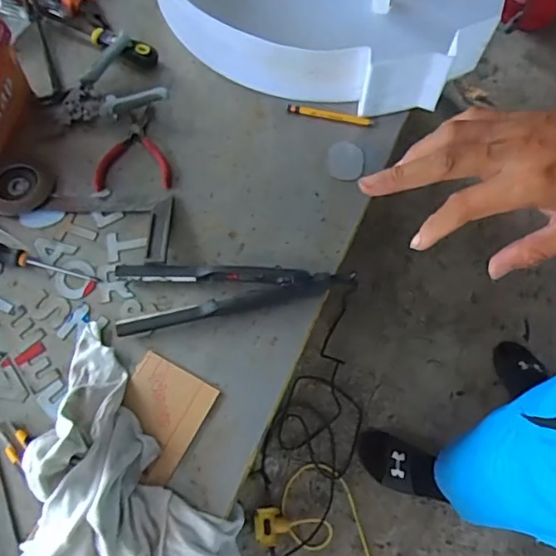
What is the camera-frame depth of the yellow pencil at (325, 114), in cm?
78.4
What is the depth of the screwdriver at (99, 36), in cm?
82.4
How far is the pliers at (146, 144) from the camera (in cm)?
75.9
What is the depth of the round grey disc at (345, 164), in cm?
76.1
